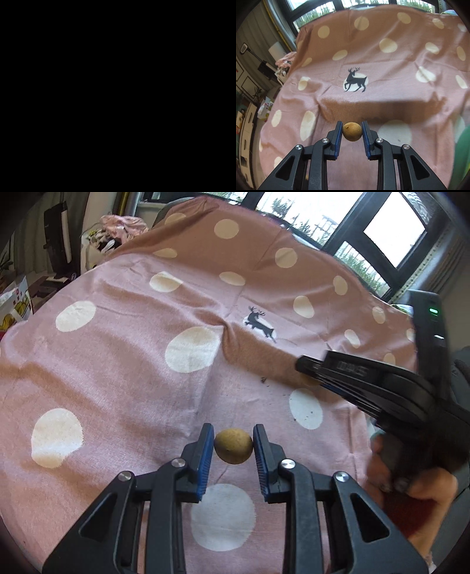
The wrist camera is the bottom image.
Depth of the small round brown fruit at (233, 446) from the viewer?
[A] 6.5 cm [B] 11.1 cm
[B]
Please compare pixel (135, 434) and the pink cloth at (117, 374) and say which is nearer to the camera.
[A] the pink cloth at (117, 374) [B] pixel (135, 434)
[B]
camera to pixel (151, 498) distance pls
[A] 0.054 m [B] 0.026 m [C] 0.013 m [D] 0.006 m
[A]
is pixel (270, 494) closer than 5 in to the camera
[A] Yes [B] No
[A]
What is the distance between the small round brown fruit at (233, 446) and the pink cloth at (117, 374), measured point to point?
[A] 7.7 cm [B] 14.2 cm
[B]
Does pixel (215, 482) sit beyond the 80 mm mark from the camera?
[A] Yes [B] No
[A]
